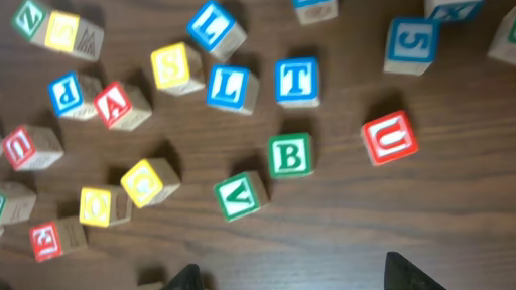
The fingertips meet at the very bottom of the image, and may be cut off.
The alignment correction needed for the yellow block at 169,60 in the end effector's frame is 0.092 m to the left and 0.040 m up.
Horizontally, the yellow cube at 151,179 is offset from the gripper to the left.
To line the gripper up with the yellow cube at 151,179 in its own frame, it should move 0.108 m to the left and 0.048 m down.
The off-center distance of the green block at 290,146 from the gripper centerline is 0.004 m to the right.
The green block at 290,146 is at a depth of 0.238 m.
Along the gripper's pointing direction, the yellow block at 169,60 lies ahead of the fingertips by 0.197 m.
